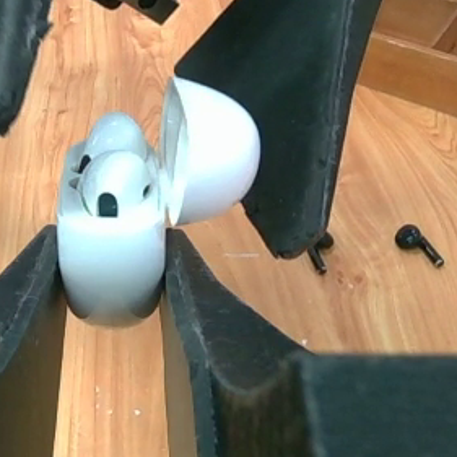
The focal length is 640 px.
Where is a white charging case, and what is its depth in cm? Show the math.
Position in the image: (200, 171)
Edges: (65, 288), (219, 93)
Span in pixels = sqrt((219 - 65)**2 + (288 - 93)**2) = 248 px
Real span ~ 4.6 cm
Depth = focal length * real span / span in pixels = 640 * 4.6 / 248 = 11.9 cm
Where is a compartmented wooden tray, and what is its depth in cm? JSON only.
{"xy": [449, 73], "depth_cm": 47.7}
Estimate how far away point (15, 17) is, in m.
0.09
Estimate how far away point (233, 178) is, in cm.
11.3
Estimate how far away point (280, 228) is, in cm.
14.7
